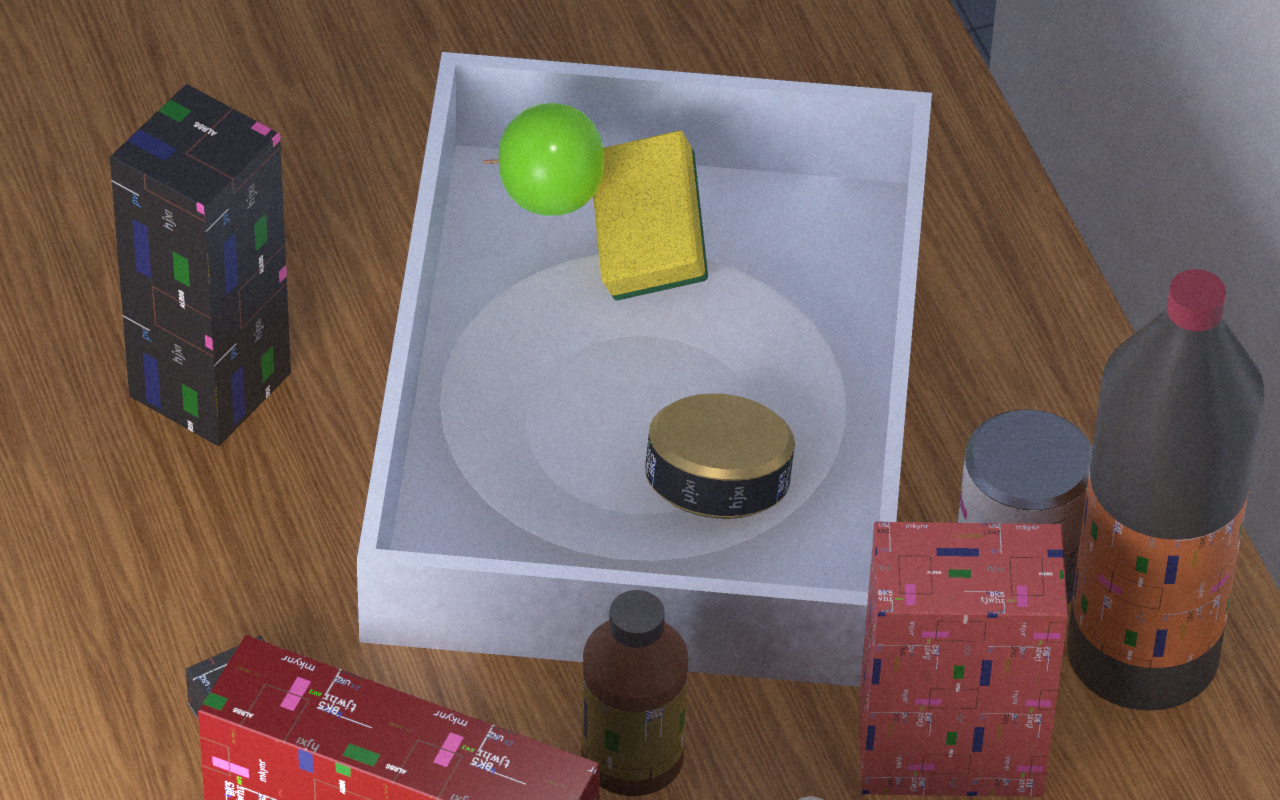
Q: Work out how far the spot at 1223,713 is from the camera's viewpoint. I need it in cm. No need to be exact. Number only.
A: 301
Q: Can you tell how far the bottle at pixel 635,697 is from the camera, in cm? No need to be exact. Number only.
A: 289
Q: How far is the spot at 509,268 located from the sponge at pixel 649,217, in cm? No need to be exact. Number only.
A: 10
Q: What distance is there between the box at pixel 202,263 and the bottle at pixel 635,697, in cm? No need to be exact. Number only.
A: 36
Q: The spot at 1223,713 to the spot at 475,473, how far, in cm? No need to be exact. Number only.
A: 45
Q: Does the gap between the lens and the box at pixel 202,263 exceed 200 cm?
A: yes
